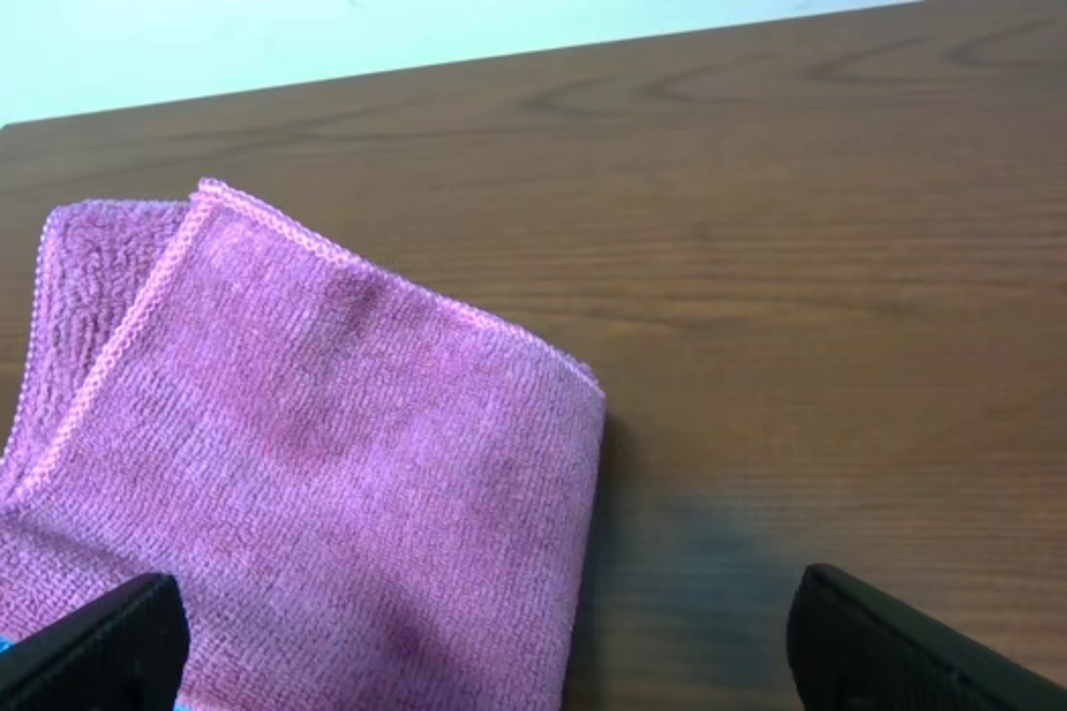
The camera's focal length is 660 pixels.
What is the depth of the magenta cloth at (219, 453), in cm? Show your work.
True span ≈ 15.5 cm
Endpoints: (24, 375), (575, 597)
Span in the image = √((575 − 24)² + (597 − 375)²) = 594 px
Depth = focal length × true span ÷ span in the image = 660 × 15.5 ÷ 594 = 17.2 cm
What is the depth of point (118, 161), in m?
0.545
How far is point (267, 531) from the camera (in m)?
0.167
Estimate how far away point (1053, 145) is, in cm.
35.8
